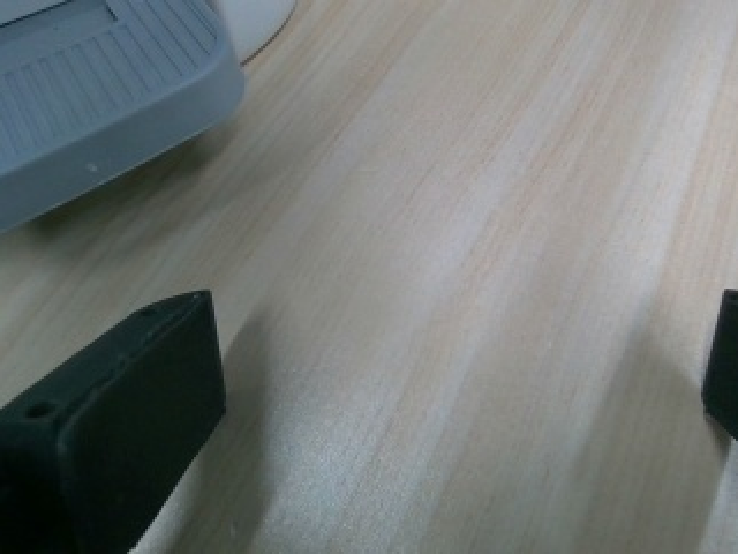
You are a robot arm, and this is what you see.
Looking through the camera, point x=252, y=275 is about 11.3 centimetres away.
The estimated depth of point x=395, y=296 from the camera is 10.8 centimetres.
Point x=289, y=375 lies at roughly 10.2 centimetres from the camera.
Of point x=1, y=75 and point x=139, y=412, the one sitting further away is point x=1, y=75.
